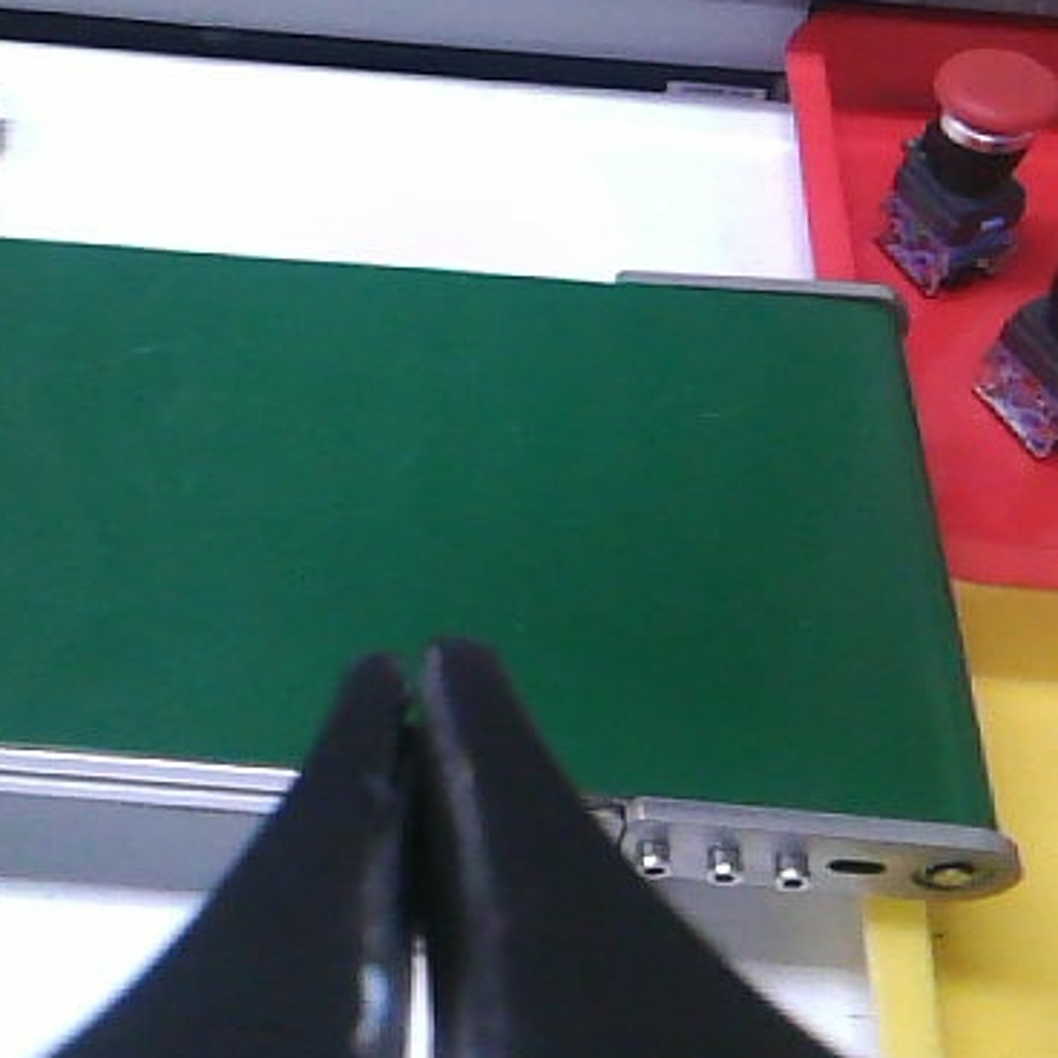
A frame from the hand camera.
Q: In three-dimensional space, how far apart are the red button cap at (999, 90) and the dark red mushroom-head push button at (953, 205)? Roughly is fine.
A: 4 cm
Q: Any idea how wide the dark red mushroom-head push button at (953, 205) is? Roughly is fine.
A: 4 cm
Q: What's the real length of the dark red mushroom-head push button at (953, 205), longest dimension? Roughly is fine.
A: 8 cm
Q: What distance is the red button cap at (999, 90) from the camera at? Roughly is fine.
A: 43 cm
